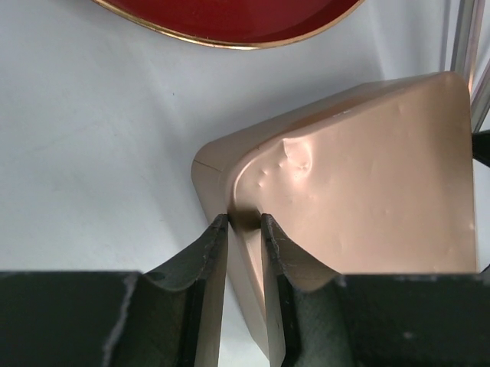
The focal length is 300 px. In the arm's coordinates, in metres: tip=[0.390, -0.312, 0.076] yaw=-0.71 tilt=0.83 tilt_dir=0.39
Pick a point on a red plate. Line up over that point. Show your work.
Red plate: pixel (218, 23)
Spot straight below the gripper: (240, 219)
Error right in the image ≈ 0.010 m, after correcting for the viewing angle (in raw pixels, the point is left of the landing spot)
Error up in the image ≈ 0.111 m
Image right, in the arm's axes = (cos(yaw), sin(yaw)) = (cos(-0.71), sin(-0.71)) = (0.758, -0.652)
Image up, in the arm's axes = (-sin(yaw), cos(yaw)) = (0.652, 0.758)
Move = error right * image right + error up * image up = 0.010 * (0.758, -0.652) + 0.111 * (0.652, 0.758) = (0.080, 0.078) m
Target = tip + move = (0.390, -0.312) + (0.080, 0.078) = (0.470, -0.234) m
Length of the move = sqrt(0.080^2 + 0.078^2) = 0.112 m
Already lined up (within 0.02 m)? 0.112 >= 0.02, so no
